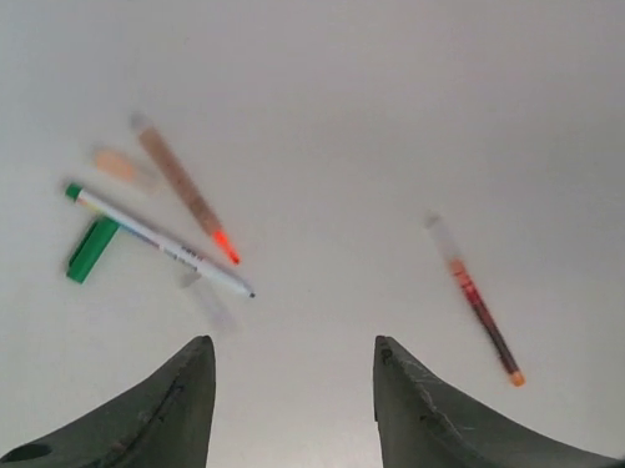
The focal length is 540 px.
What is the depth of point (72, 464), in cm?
6.5
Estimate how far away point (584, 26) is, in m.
0.449
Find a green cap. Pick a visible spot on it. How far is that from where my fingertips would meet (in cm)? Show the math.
Where the fingertips would meet: at (293, 348), depth ≈ 14.9 cm
Green cap: at (104, 229), depth ≈ 32.7 cm
Forward = object depth − fingertip depth = 32.7 − 14.9 = 17.8 cm
Right of the fingertips ≈ -11.8 cm
Down from the fingertips ≈ -5.2 cm
Distance = √(forward² + right² + down²) = √(17.8² + (-11.8)² + (-5.2)²) = 22.0 cm
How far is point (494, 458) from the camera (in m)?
0.067
